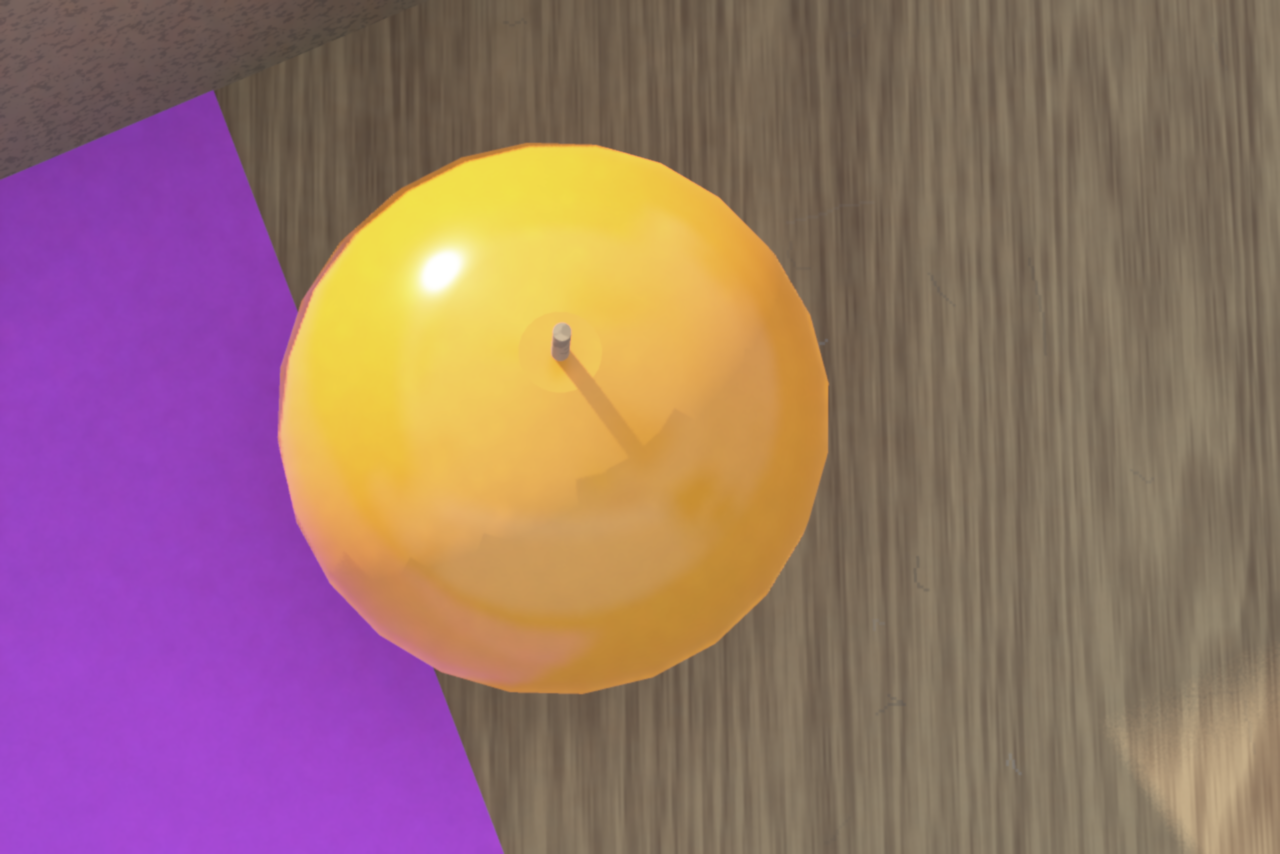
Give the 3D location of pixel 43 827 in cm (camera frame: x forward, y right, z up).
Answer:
(60.7, -8.7, -5.9)

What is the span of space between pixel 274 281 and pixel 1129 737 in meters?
0.146

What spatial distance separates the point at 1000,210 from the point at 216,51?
122 millimetres

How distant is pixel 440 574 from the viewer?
55.9cm

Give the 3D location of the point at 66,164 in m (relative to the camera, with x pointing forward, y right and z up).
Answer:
(0.632, -0.087, 0.040)

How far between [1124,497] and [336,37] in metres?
0.140

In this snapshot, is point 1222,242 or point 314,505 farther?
point 1222,242

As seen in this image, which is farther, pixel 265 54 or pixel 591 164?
pixel 265 54

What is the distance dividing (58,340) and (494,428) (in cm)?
10.1

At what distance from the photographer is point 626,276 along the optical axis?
0.559 m

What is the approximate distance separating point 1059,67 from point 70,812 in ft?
0.623

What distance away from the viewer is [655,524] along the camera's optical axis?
556 mm

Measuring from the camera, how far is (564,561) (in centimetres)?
55.6

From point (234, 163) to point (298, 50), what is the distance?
0.020 meters

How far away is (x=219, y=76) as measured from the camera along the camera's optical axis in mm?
632

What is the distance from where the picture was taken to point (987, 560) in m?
0.624

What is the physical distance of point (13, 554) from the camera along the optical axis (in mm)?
617

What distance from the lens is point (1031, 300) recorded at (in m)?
0.634

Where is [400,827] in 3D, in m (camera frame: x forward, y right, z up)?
(0.610, -0.035, -0.059)

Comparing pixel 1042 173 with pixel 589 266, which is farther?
pixel 1042 173

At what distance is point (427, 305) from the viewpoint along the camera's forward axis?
558 mm
